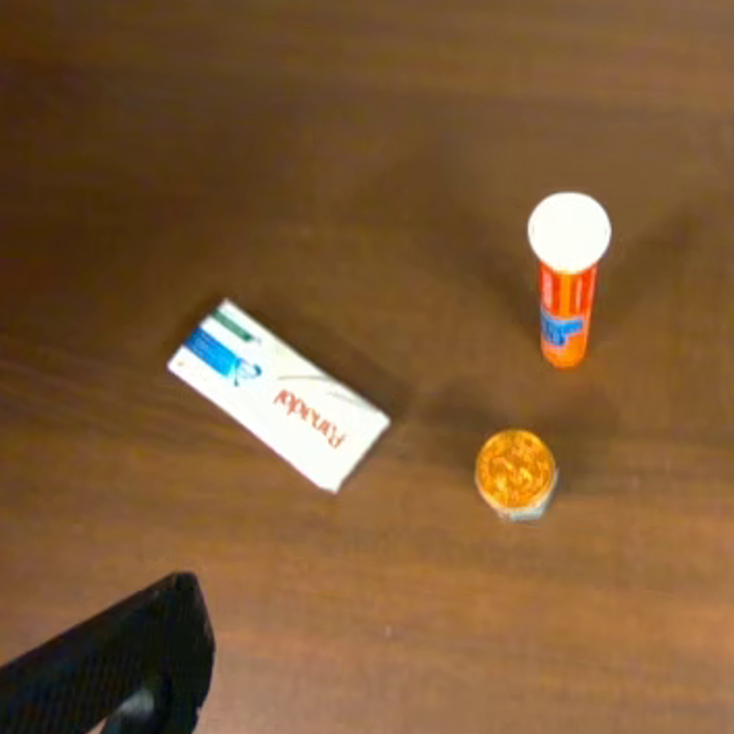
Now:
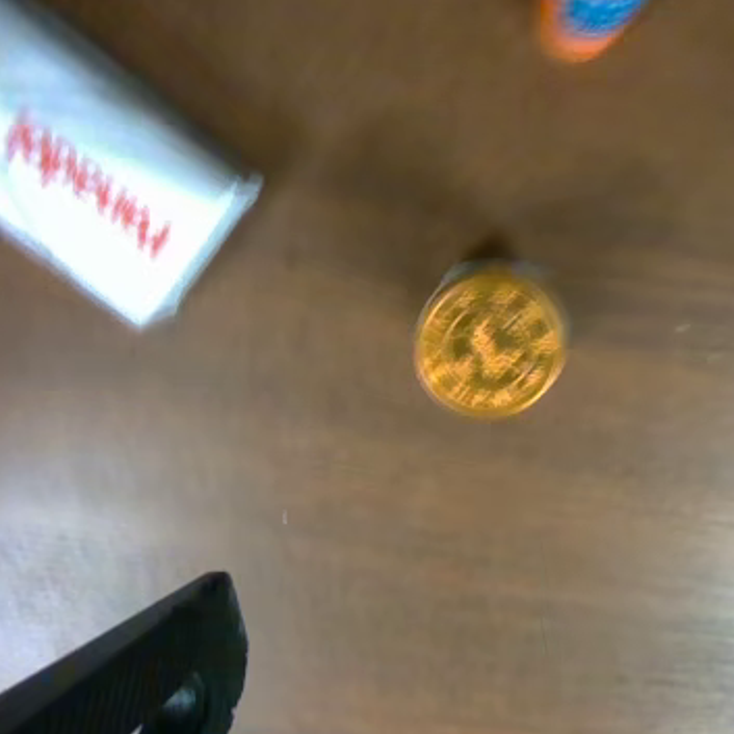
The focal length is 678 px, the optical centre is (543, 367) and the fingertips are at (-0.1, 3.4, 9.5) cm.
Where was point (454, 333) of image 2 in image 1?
[494, 461]
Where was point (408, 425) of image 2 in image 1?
[469, 557]
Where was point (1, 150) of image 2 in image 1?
[271, 402]
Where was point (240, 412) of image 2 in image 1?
[366, 552]
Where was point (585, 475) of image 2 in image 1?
[587, 587]
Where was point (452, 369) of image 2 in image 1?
[494, 480]
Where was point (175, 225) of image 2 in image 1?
[348, 434]
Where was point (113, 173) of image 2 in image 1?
[321, 411]
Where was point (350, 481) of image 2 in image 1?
[431, 601]
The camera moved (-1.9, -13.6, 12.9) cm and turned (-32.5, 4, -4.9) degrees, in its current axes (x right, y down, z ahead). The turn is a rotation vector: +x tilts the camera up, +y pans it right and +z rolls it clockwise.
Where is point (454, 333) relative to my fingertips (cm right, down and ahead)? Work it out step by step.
Same point in image 1: (494, 461)
Lens distortion: small
Corrected for the turn = (494, 461) rotated by (32.5, -4, 4.9) degrees = (447, 48)
Parallax in y = 48 - 333 = -285 px
Pixels from centre = 48 - 367 = -319 px
Depth = (focal length · move down - pixels from centre · move ahead) / parallax = (678 · (-13.6) - (-319) · 12.9) / (-285) = (-9220.8 - (-4115.1)) / (-285) = -5105.7 / (-285) = 17.9 cm
Right of the camera = (x - centre x) · depth / focal length = (454 - 543) · 17.9 / 678 = -2.3 cm
Down from the camera = (y - centre y) · depth / focal length = (333 - 367) · 17.9 / 678 = -0.9 cm
From the fingertips = (right, down, depth) - fingertips = (-2.3, -0.9, 17.9) - (-0.1, 3.4, 9.5) = (-2.2, -4.3, 8.4) cm
Between the fingers? no
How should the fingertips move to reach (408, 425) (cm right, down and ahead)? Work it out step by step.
Same point in image 1: (469, 557)
Lens distortion: small
Corrected for the turn = (469, 557) rotated by (32.5, -4, 4.9) degrees = (419, 152)
Parallax in y = 152 - 425 = -273 px
Pixels from centre = 152 - 367 = -215 px
Depth = (focal length · move down - pixels from centre · move ahead) / parallax = (678 · (-13.6) - (-215) · 12.9) / (-273) = (-9220.8 - (-2773.5)) / (-273) = -6447.3 / (-273) = 23.6 cm
Right of the camera = (x - centre x) · depth / focal length = (408 - 543) · 23.6 / 678 = -4.7 cm
Down from the camera = (y - centre y) · depth / focal length = (425 - 367) · 23.6 / 678 = 2.0 cm
From the fingertips = (right, down, depth) - fingertips = (-4.7, 2.0, 23.6) - (-0.1, 3.4, 9.5) = (-4.6, -1.4, 14.1) cm
Between the fingers? no
